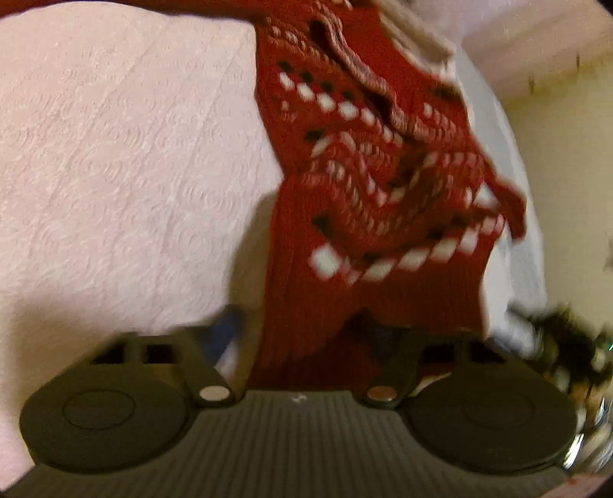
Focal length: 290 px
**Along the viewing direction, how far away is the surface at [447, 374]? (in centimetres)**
about 6.5 cm

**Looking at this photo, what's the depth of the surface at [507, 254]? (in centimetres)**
about 47.3 cm

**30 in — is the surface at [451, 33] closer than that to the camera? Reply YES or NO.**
YES

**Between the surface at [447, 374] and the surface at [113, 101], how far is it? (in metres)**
about 0.224 m

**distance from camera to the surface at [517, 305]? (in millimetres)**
about 462 mm

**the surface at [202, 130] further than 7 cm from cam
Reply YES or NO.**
YES

